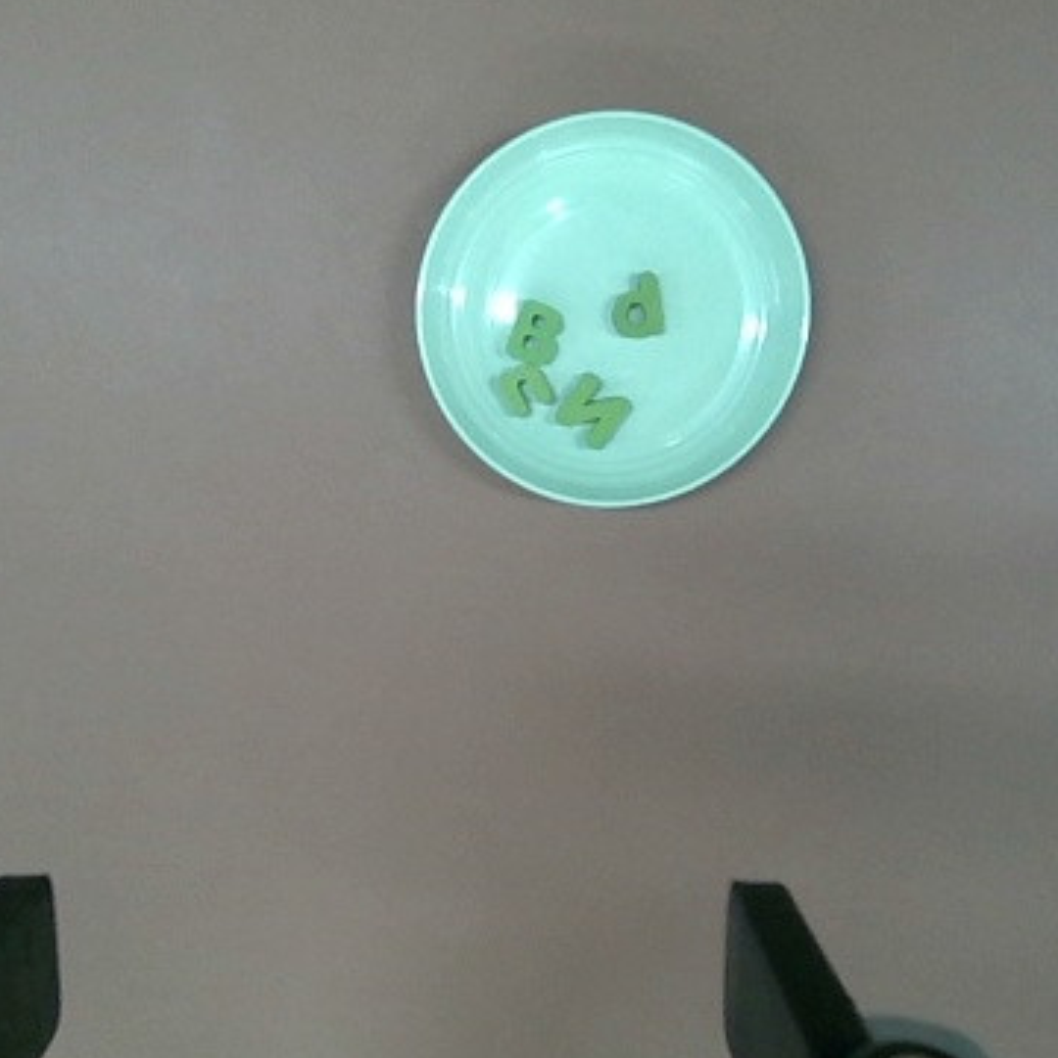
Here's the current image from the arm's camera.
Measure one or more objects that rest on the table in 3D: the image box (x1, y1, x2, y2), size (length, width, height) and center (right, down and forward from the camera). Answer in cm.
- mint green plate: [417, 112, 811, 508], [19.5, 19.4, 2.0], [4.2, -11.2, 59.6] cm

